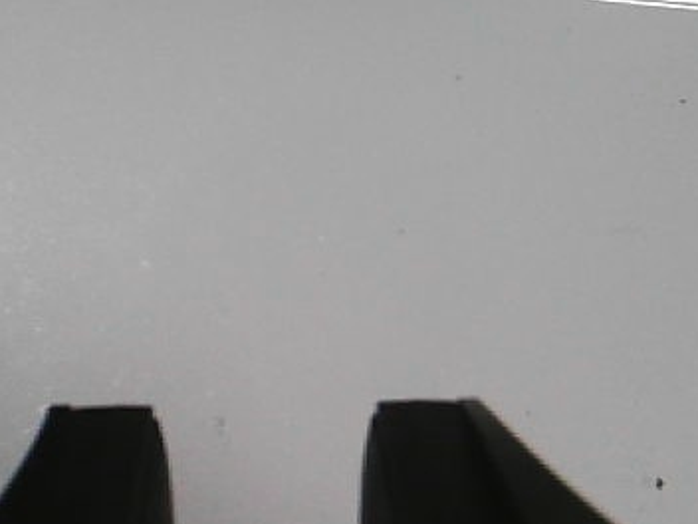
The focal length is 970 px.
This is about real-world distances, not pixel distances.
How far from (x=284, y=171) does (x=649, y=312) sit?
0.482 ft

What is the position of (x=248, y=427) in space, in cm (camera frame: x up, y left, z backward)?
(-5.6, 3.4, -33.3)

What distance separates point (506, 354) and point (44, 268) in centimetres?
17.0

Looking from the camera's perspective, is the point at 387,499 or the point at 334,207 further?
the point at 334,207

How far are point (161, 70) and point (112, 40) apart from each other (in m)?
0.026

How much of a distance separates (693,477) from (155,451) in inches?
11.29

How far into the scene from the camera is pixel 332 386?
13.60 inches

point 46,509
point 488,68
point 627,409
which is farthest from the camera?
point 488,68

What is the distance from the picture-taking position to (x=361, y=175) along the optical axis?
1.281 feet

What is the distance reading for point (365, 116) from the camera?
405mm

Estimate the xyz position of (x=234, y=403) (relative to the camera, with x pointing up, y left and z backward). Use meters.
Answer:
(-0.049, 0.039, -0.336)

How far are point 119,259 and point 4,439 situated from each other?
0.076 metres

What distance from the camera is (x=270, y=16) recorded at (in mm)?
423

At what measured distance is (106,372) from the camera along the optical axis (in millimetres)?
333

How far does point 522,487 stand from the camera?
9.7 cm

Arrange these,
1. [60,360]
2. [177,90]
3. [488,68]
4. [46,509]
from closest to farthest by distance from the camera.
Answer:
[46,509] → [60,360] → [177,90] → [488,68]

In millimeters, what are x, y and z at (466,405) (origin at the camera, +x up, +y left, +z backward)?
(-17, -14, -117)

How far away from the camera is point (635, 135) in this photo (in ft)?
1.389

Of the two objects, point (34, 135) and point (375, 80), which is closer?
point (34, 135)

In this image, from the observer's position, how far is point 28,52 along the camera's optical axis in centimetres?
39.2

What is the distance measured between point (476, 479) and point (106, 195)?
0.287 meters

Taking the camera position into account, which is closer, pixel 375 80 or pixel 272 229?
pixel 272 229

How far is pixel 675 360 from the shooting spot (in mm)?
374
